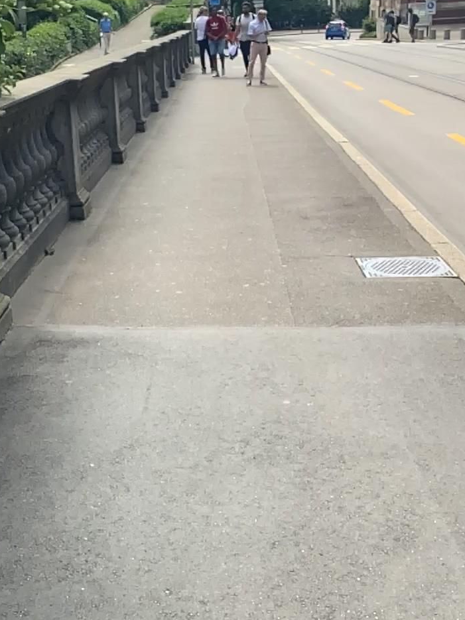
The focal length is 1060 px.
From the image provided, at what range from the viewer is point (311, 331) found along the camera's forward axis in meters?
4.95

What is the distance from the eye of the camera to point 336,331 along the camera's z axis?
195 inches

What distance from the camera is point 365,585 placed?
113 inches

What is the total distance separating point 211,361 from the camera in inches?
180

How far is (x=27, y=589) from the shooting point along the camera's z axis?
2.80m

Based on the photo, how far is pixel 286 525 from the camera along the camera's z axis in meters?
3.18

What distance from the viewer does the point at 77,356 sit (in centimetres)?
461

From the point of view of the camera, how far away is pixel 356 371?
447cm
